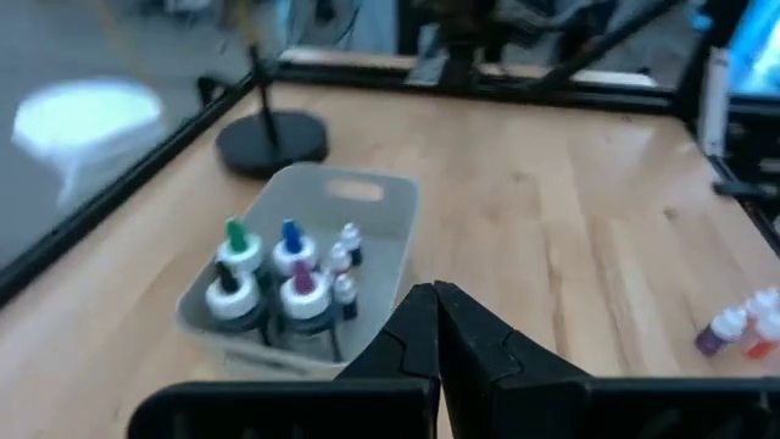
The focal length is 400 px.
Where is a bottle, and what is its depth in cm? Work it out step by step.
Position in the image: (722, 333)
Opposite edges: (702, 352), (744, 310)
Apparent size = sqrt((744 - 702)^2 + (352 - 310)^2) = 59 px
Actual size: about 4.6 cm
Distance from the camera = focal length * actual size / apparent size = 400 * 4.6 / 59 = 31.2 cm
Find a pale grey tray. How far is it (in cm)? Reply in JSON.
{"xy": [323, 195], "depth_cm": 39.9}
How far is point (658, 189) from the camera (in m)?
0.50
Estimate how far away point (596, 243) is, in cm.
42.5
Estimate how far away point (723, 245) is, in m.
0.42
